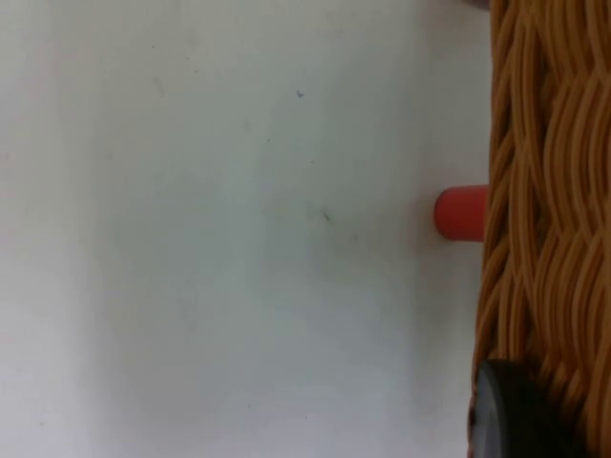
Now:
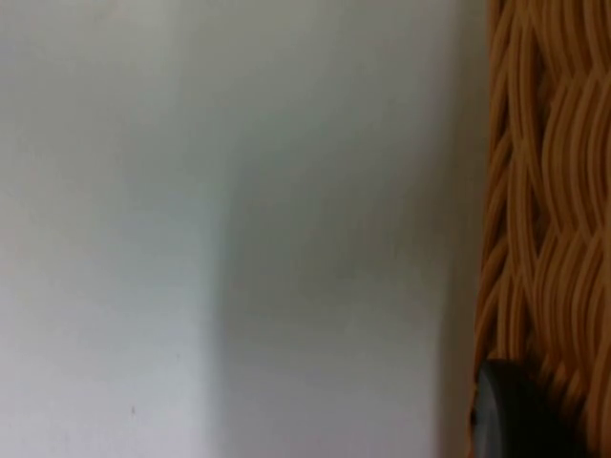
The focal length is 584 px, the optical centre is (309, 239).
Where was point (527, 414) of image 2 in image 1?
on the gripper
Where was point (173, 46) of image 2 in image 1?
out of view
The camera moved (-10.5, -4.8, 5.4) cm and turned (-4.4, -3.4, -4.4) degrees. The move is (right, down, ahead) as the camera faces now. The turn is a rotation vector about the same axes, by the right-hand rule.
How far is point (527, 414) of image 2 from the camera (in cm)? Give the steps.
In image 1: it moves with the camera, so can't triangulate
Depth ≈ 11.8 cm
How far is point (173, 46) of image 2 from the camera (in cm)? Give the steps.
In image 1: out of view, so can't triangulate
Depth ≈ 15.2 cm
